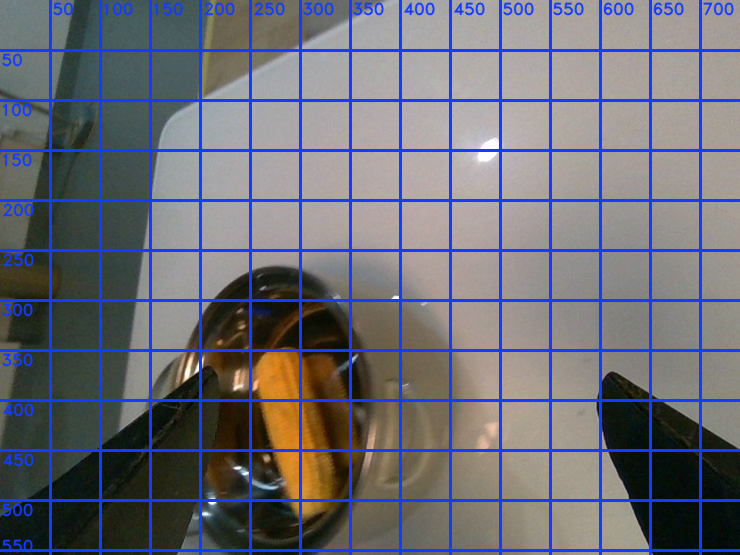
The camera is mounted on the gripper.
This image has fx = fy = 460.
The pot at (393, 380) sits two hundred seventy-one millimetres from the gripper's fingertips.
